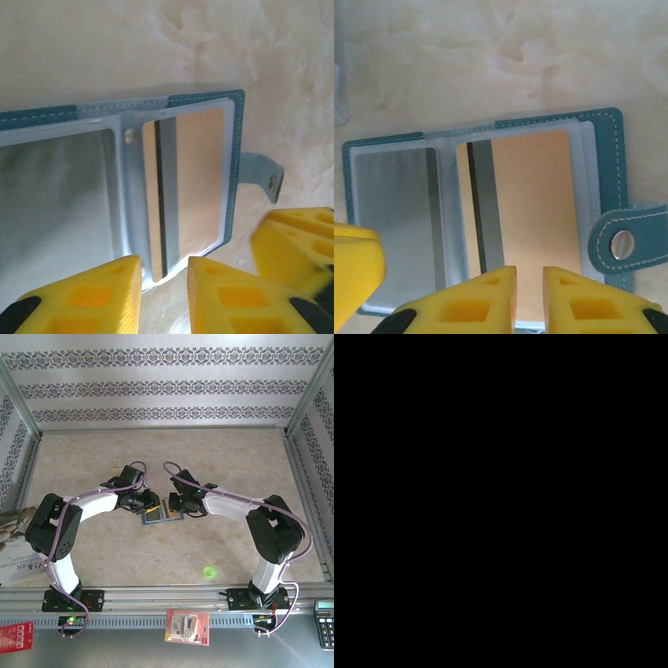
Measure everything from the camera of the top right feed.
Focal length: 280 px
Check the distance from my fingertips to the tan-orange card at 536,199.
Something like 4.2 cm.

